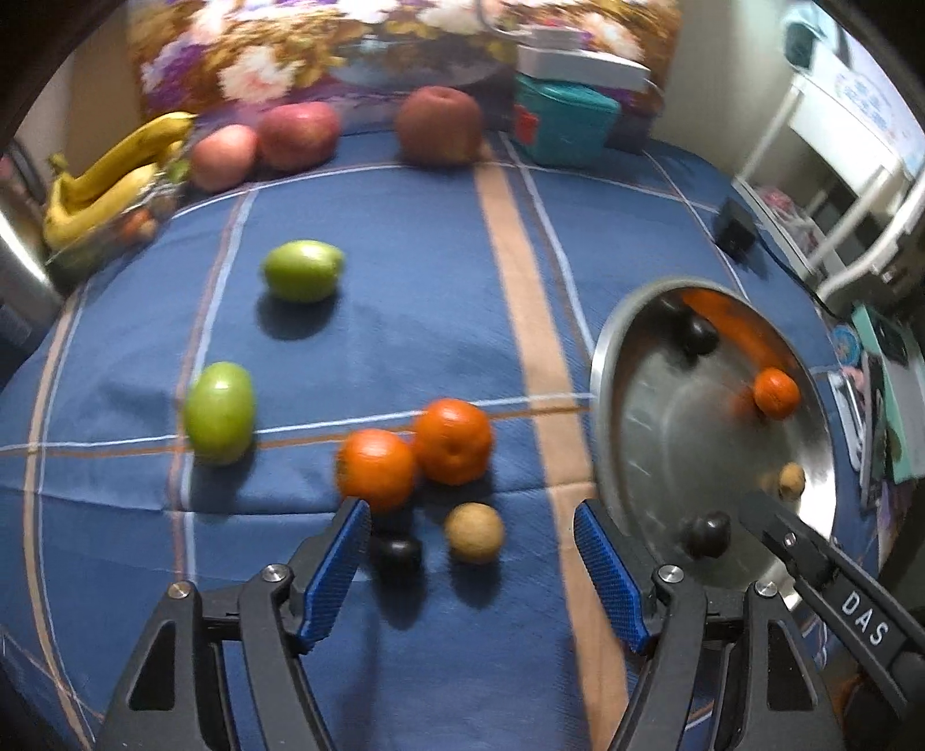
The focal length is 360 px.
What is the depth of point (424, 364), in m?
0.18
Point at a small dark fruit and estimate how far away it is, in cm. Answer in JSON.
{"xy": [396, 555], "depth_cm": 12.9}
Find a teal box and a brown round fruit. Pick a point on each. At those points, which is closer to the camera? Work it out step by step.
Teal box: at (561, 116), depth: about 21.7 cm
Brown round fruit: at (474, 532), depth: about 13.4 cm
Compare the depths: 13.4 < 21.7
Answer: brown round fruit
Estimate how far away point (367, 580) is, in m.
0.14
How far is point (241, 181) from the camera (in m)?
0.23
